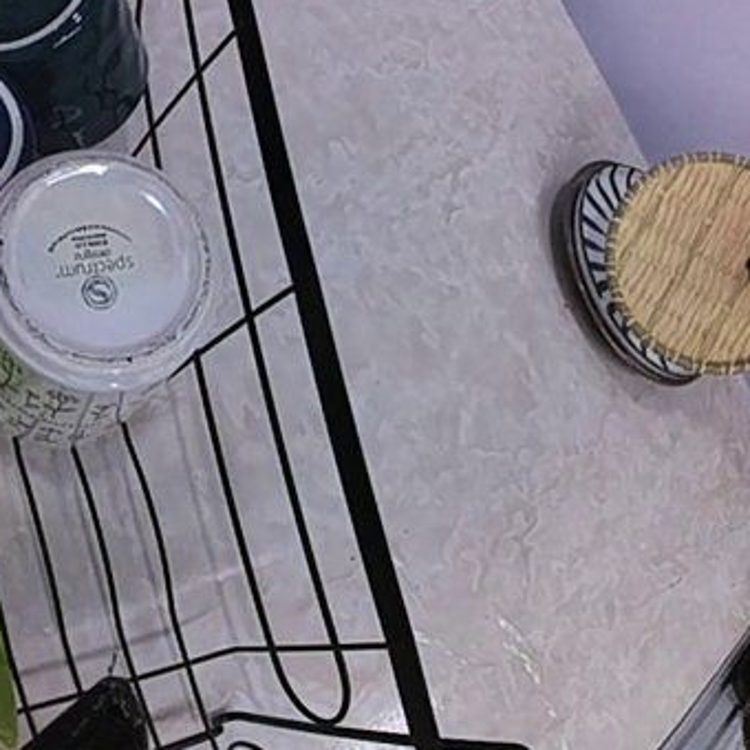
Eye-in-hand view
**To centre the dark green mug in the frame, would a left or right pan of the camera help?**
left

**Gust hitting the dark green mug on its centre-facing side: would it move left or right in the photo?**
left

